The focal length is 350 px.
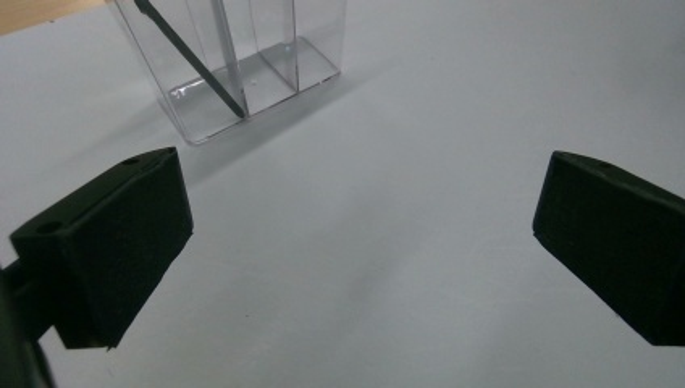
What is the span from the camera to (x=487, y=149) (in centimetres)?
24.2

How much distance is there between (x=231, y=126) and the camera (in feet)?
0.790

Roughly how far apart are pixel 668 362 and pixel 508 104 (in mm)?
182

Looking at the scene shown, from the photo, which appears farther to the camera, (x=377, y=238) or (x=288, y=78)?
(x=288, y=78)

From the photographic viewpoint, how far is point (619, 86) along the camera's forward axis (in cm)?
28.5

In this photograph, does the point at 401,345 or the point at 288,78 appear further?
the point at 288,78

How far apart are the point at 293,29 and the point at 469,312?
0.189 meters

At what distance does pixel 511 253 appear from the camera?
7.99 inches

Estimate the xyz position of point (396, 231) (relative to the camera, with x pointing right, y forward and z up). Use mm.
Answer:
(32, 206, -22)

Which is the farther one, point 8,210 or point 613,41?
point 613,41

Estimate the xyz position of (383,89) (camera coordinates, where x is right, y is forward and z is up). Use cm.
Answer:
(3.1, 26.8, 8.0)

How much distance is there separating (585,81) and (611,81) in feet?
0.075

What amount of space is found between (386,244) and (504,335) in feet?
0.248

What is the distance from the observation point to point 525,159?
0.786 ft

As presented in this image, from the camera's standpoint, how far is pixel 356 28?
307 millimetres

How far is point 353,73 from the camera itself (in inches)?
10.87

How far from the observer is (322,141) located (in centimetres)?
23.8
